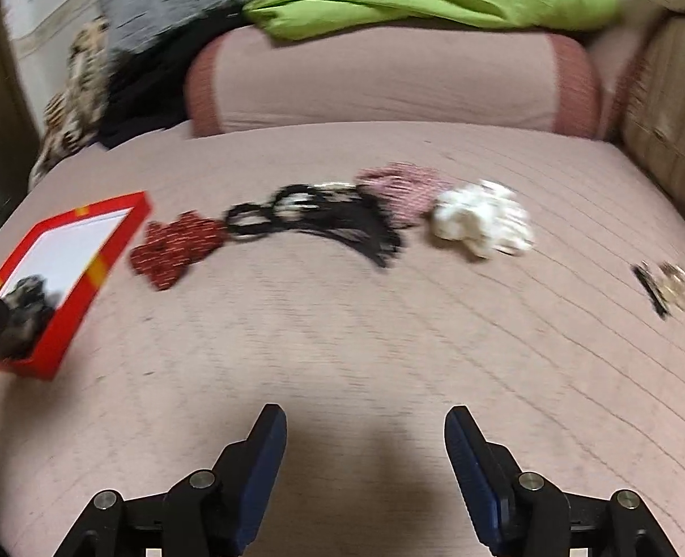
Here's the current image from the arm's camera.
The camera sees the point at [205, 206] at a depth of 0.385 metres.
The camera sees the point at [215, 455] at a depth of 0.176 metres.
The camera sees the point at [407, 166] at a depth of 0.338 metres.
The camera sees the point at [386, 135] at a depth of 0.480 metres.
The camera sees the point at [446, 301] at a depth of 0.245 metres.
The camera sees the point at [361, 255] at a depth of 0.292 metres.
